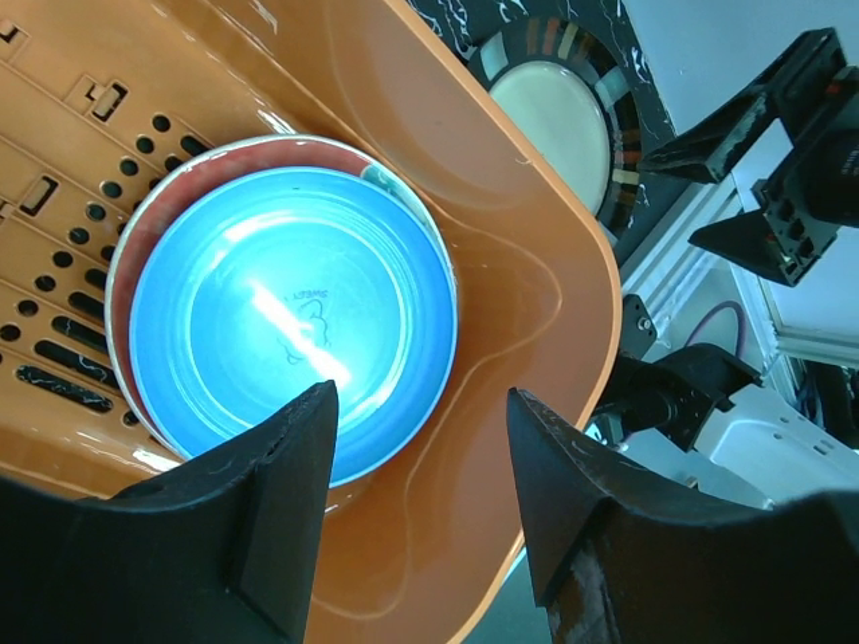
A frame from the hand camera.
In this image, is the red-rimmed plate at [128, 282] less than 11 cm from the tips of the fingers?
no

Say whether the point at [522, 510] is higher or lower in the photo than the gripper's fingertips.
lower

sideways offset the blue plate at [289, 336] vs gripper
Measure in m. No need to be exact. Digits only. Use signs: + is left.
+0.09

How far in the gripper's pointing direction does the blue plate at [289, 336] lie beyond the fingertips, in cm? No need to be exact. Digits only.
13

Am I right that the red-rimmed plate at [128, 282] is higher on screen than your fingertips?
yes

